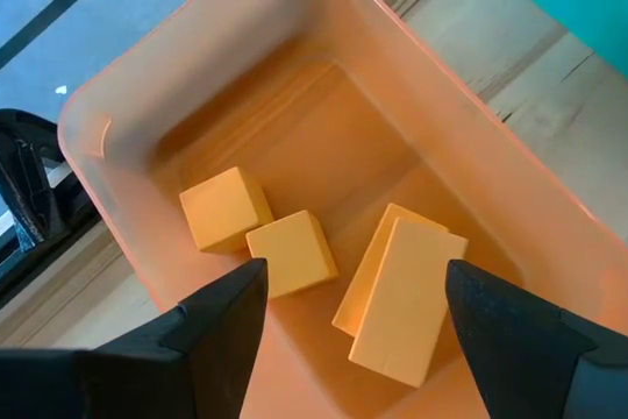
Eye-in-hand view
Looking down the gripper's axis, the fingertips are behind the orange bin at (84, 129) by six centimetres.
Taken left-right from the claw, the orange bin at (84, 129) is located eleven centimetres left.
